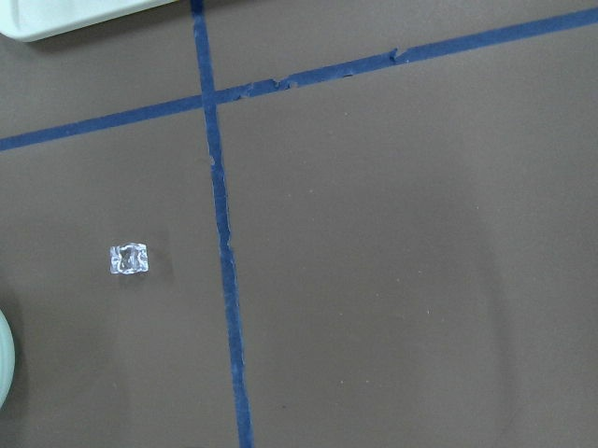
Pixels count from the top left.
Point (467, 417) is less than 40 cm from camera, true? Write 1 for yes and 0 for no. 1
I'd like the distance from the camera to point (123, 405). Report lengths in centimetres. 29.9 cm
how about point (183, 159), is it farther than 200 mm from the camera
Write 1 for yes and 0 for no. 1
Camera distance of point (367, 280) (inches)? 10.9 in
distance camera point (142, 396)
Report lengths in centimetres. 29.7 cm
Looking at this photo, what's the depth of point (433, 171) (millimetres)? 274 mm
